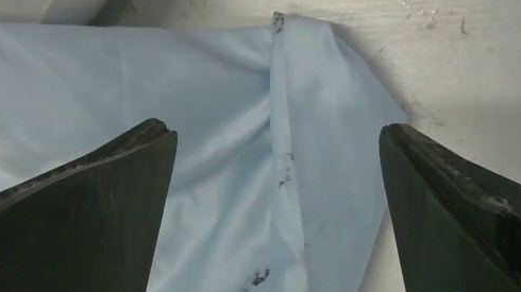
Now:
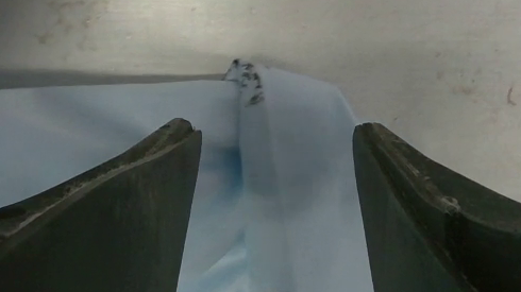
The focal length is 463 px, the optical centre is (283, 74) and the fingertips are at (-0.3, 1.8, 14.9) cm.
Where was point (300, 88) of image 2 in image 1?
[307, 31]
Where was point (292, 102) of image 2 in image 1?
[302, 40]
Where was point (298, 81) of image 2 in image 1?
[307, 26]
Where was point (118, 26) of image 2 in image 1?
[219, 2]
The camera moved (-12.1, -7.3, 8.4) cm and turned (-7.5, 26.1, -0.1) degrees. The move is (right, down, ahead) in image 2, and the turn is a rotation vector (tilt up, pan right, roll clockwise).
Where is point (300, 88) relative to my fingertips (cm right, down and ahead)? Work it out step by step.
In image 1: (307, 31)
Lens distortion: small
Without the rotation = (307, 31) rotated by (7.5, -26.1, 0.1) degrees = (83, -39)
Shift in x = 83 - 300 = -217 px
Pixels from centre = 83 - 283 = -200 px
Depth = (focal length × move right - pixels from centre × move ahead) / shift = (463 × (-12.1) - (-200) × 8.4) / (-217) = (-5602.3 - (-1680)) / (-217) = -3922.3 / (-217) = 18.1 cm
Right of the camera = (x - centre x) × depth / focal length = (300 - 283) × 18.1 / 463 = 0.7 cm
Down from the camera = (y - centre y) × depth / focal length = (88 - 74) × 18.1 / 463 = 0.5 cm
From the fingertips = (right, down, depth) - fingertips = (0.7, 0.5, 18.1) - (-0.3, 1.8, 14.9) = (1.0, -1.3, 3.2) cm
Would the fingertips close on that exact spot? no
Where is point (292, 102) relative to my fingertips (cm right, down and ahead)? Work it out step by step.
In image 1: (302, 40)
Lens distortion: small
Without the rotation = (302, 40) rotated by (7.5, -26.1, 0.1) degrees = (77, -29)
Shift in x = 77 - 292 = -215 px
Pixels from centre = 77 - 283 = -206 px
Depth = (focal length × move right - pixels from centre × move ahead) / shift = (463 × (-12.1) - (-206) × 8.4) / (-215) = (-5602.3 - (-1730.4)) / (-215) = -3871.9 / (-215) = 18.0 cm
Right of the camera = (x - centre x) × depth / focal length = (292 - 283) × 18.0 / 463 = 0.3 cm
Down from the camera = (y - centre y) × depth / focal length = (102 - 74) × 18.0 / 463 = 1.1 cm
From the fingertips = (right, down, depth) - fingertips = (0.3, 1.1, 18.0) - (-0.3, 1.8, 14.9) = (0.6, -0.7, 3.1) cm
Would the fingertips close on that exact spot? no
